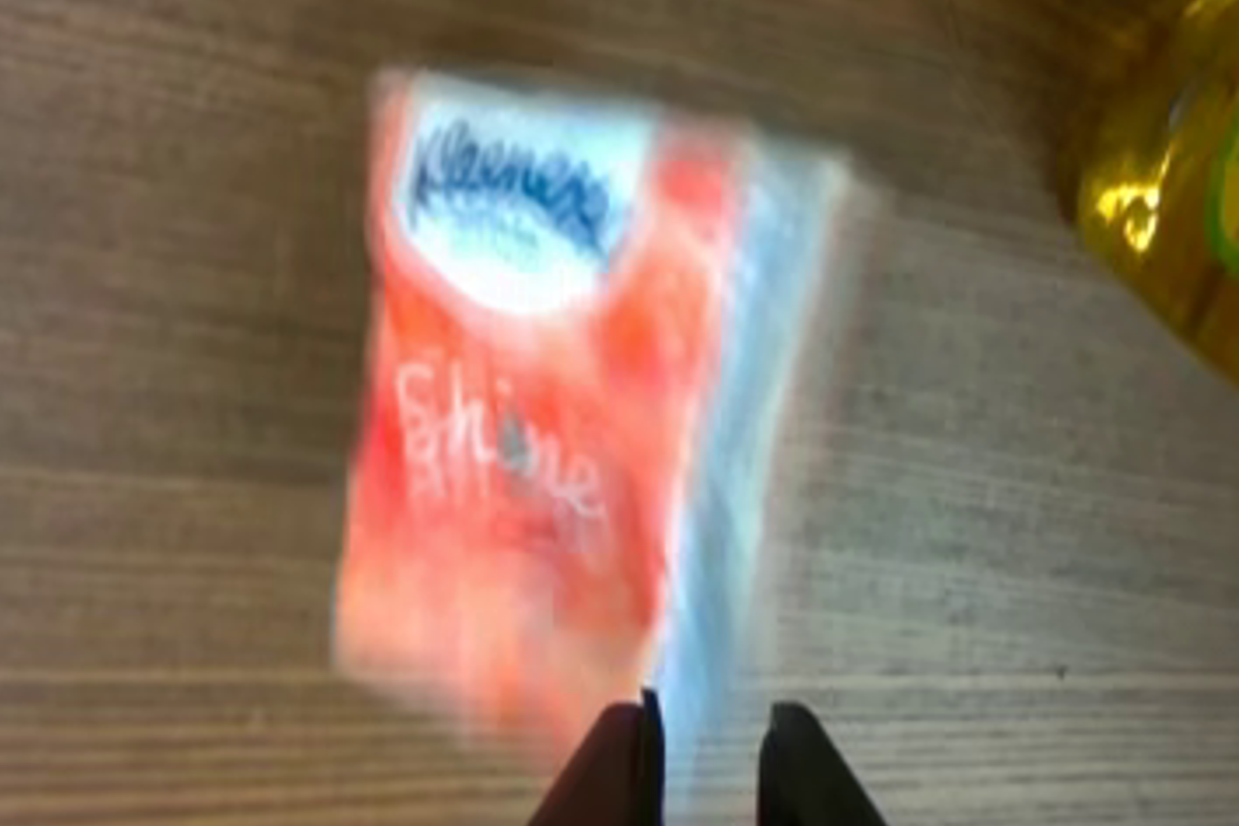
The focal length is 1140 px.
> Do you know how wide the package at (x=617, y=239) is?
6.7 cm.
> how far away is the package at (x=617, y=239) from the camera in this shot
16.3 cm.
